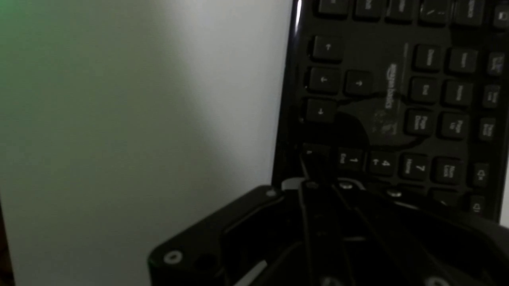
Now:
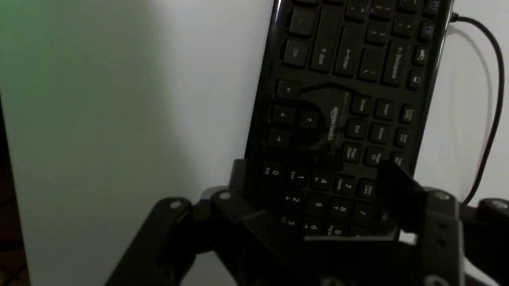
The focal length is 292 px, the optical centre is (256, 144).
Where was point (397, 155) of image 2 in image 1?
[486, 121]
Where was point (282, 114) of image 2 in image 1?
[323, 79]
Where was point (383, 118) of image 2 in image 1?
[461, 72]
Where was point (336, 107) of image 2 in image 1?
[394, 64]
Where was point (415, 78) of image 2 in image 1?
[500, 15]
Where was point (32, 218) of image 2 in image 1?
[23, 234]
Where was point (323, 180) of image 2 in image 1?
[385, 162]
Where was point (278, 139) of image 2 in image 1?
[320, 112]
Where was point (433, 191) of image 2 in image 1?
on the gripper
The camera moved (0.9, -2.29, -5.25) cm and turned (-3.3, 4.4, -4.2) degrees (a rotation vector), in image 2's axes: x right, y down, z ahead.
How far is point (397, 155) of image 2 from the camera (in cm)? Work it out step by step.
In image 1: (486, 121)
Lens distortion: small
With the camera's turn undone = (486, 121) rotated by (3.3, -4.4, 4.2) degrees = (454, 121)
Parallax in x = 454 - 397 = 57 px
Pixels from centre = 454 - 256 = 198 px
Depth = (focal length * move right - pixels from centre * move ahead) / parallax = (292 * 0.9 - 198 * (-5.25)) / 57 = (262.8 - (-1039.5)) / 57 = 1302.3 / 57 = 22.8 cm
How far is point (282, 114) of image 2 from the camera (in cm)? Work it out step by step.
In image 1: (323, 79)
Lens distortion: small
With the camera's turn undone = (323, 79) rotated by (3.3, -4.4, 4.2) degrees = (306, 67)
Parallax in y = 67 - 114 = -47 px
Pixels from centre = 67 - 144 = -77 px
Depth = (focal length * move down - pixels from centre * move ahead) / parallax = (292 * (-2.29) - (-77) * (-5.25)) / (-47) = (-668.68 - 404.25) / (-47) = -1072.93 / (-47) = 22.8 cm
